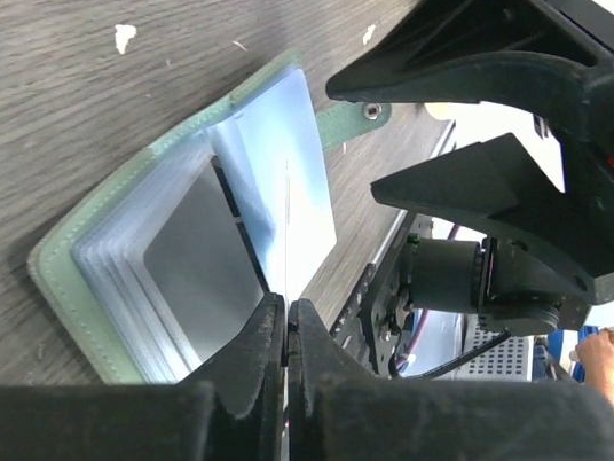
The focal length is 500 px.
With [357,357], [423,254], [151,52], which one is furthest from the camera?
[423,254]

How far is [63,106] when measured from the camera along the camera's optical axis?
130 mm

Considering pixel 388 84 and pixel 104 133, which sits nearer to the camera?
pixel 104 133

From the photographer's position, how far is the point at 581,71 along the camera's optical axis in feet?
0.455

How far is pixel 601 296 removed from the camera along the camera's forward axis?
19.6cm

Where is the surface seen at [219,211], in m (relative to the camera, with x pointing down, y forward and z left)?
(-0.006, 0.168, 0.030)

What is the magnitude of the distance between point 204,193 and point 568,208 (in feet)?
0.507

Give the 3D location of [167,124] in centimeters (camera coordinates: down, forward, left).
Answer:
(-3.6, 16.7, 4.7)

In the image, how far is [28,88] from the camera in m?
0.120

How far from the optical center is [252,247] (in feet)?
0.624

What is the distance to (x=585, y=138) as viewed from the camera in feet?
0.492

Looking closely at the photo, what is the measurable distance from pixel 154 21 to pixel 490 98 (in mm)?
115

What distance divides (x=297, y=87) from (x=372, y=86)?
33 mm

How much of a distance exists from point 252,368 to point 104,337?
2.73 inches

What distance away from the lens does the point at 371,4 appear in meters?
0.348

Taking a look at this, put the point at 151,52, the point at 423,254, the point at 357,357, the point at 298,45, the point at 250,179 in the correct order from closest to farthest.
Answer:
the point at 151,52, the point at 250,179, the point at 298,45, the point at 357,357, the point at 423,254

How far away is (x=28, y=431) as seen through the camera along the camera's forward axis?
0.031 m

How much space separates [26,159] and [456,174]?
19.3 centimetres

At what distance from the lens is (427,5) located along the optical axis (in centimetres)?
20.8

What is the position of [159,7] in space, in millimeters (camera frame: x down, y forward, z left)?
(-72, 161, 48)

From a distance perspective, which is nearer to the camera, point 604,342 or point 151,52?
point 151,52

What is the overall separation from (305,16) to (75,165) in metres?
0.165

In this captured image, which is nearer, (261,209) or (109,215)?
(109,215)
